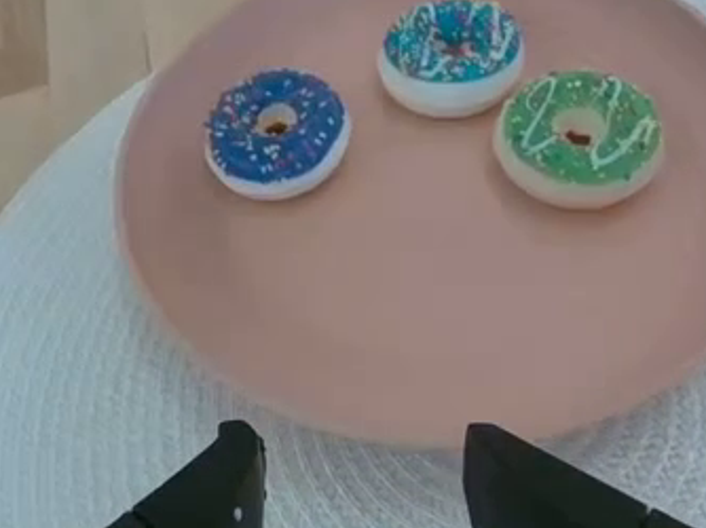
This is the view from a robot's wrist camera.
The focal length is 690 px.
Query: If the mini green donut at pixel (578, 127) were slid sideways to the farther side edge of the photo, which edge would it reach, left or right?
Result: left
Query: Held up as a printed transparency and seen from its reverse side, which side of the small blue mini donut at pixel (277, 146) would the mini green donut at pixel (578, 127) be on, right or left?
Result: left
